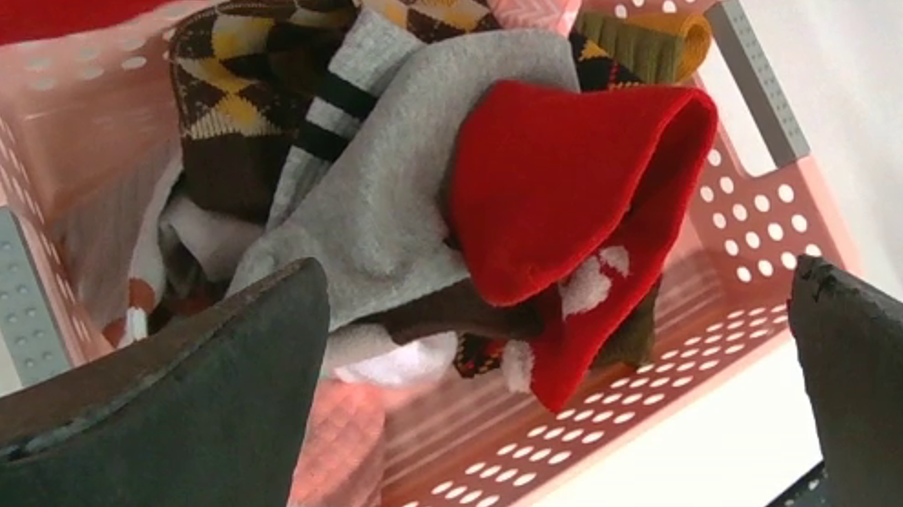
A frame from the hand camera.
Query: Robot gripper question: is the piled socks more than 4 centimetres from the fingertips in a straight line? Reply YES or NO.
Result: YES.
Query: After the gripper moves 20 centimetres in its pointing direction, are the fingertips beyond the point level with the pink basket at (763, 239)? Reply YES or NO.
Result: YES.
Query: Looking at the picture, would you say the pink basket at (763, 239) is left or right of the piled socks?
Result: Right.
